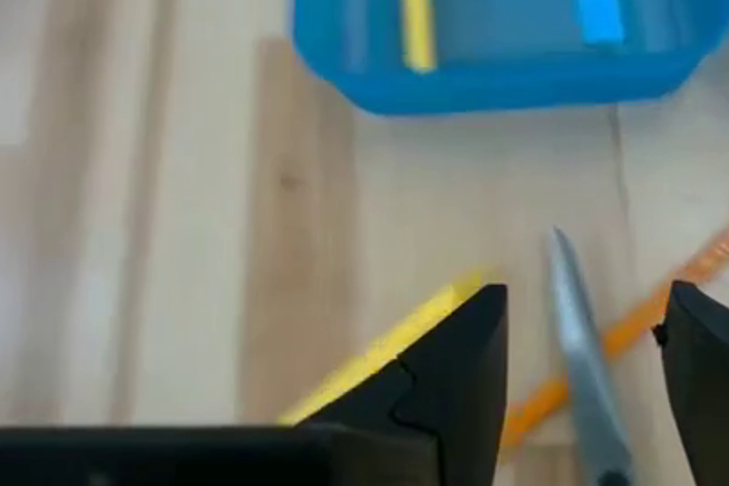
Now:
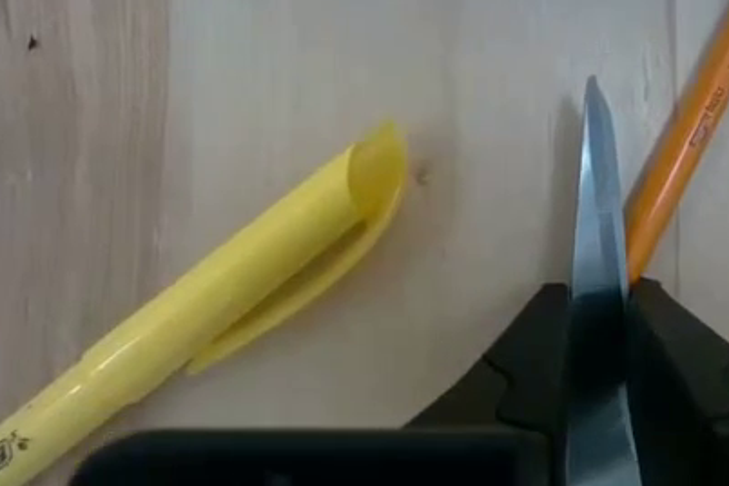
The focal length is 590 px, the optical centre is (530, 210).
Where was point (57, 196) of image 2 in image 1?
[306, 307]
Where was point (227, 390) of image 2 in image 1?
hidden
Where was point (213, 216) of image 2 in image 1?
[378, 313]
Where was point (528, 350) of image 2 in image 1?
on the gripper
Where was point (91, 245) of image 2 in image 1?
[320, 331]
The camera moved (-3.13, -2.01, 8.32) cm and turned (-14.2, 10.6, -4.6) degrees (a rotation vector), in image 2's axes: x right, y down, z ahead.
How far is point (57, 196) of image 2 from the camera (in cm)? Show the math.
Match in image 1: (306, 307)
Lens distortion: too large to triangulate
Estimated depth: about 9.8 cm
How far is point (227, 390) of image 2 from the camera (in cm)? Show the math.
Match in image 1: hidden, so can't triangulate
Estimated depth: about 10.1 cm
